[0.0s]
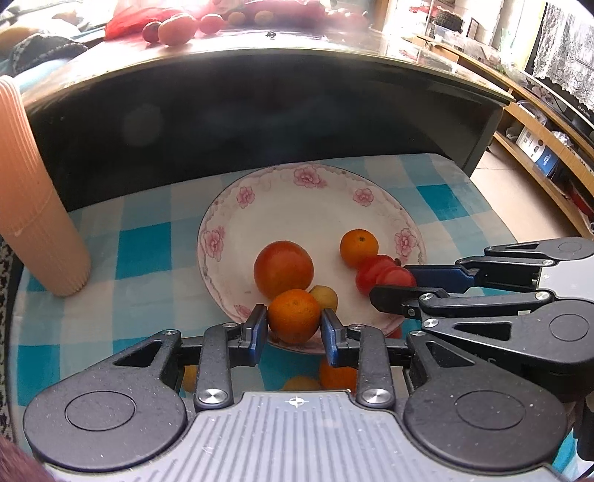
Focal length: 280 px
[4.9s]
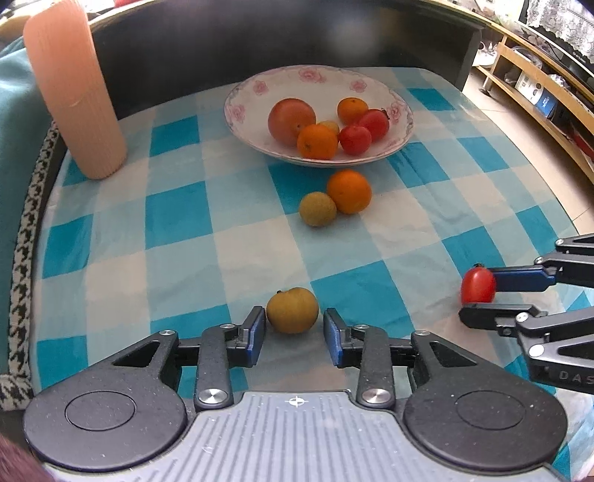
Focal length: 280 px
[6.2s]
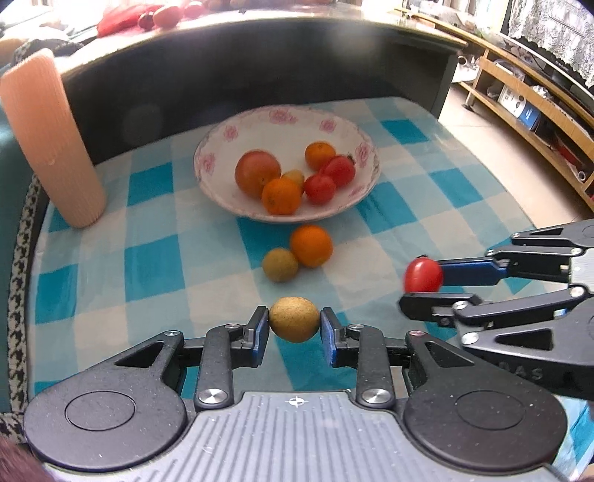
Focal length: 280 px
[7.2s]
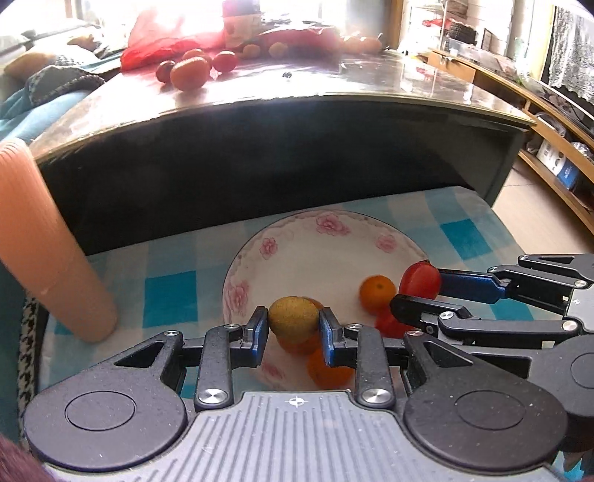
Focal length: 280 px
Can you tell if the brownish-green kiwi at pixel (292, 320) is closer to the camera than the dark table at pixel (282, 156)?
Yes.
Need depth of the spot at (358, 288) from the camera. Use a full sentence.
Seen from the camera, the spot at (358, 288) lies at a depth of 0.25 m.
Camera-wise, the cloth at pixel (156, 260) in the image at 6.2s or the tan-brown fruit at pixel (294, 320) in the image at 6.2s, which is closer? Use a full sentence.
For the cloth at pixel (156, 260) in the image at 6.2s versus the tan-brown fruit at pixel (294, 320) in the image at 6.2s, closer to the camera is the tan-brown fruit.
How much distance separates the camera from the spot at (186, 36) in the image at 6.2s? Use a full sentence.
The range from the camera to the spot at (186, 36) in the image at 6.2s is 0.21 m.
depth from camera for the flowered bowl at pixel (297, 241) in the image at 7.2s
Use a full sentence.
The depth of the flowered bowl at pixel (297, 241) in the image at 7.2s is 0.27 m.
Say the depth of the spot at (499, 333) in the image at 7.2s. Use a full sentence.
The z-distance from the camera to the spot at (499, 333) in the image at 7.2s is 0.09 m.
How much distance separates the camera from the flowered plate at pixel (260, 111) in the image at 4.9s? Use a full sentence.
From where the picture was taken, the flowered plate at pixel (260, 111) in the image at 4.9s is about 0.26 m away.
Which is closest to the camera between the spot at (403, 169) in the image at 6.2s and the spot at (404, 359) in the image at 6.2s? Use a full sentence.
Comparing how far the spot at (403, 169) in the image at 6.2s and the spot at (404, 359) in the image at 6.2s are from the camera, the nearer is the spot at (404, 359) in the image at 6.2s.
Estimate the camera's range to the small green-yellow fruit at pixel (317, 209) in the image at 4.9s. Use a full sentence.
The picture puts the small green-yellow fruit at pixel (317, 209) in the image at 4.9s at a depth of 0.19 m.
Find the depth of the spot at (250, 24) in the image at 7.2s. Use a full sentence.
Measured from the camera, the spot at (250, 24) in the image at 7.2s is 0.40 m away.
